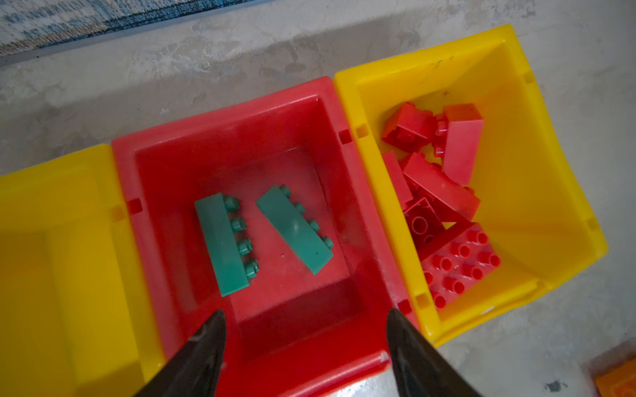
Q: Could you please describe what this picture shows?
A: Seen from above, red and yellow plastic bins sit side by side on a grey surface, with two green toy bricks in the red bin, several red bricks in the yellow bin on the right, and dark gripper fingers at the bottom edge.
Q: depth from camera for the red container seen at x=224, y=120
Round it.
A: Roughly 5 in from the viewpoint.
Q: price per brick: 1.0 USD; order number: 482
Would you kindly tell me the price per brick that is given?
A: The price per brick is 1.0 USD.
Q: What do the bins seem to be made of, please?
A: Hard, shiny plastic
